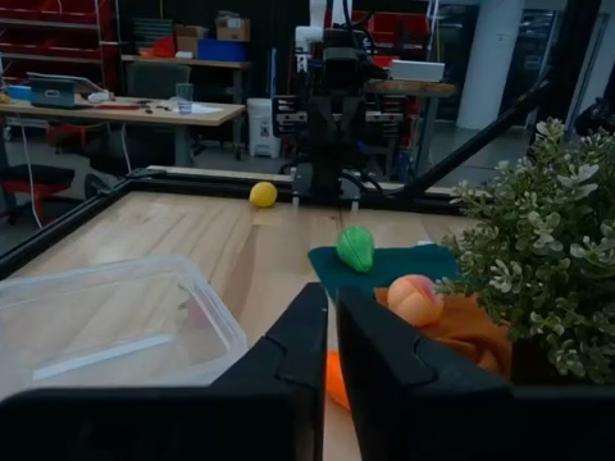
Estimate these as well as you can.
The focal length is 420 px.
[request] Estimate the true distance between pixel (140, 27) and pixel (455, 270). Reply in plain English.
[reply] Somewhere around 175.7 in.
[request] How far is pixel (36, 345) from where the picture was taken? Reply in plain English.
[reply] Pixel (36, 345) sits about 14.1 in away.
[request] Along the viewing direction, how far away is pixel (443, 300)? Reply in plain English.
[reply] 17.7 in from the camera.
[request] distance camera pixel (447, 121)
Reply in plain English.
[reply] Depth: 211.9 in.
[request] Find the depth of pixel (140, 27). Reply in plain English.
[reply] 159.4 in.
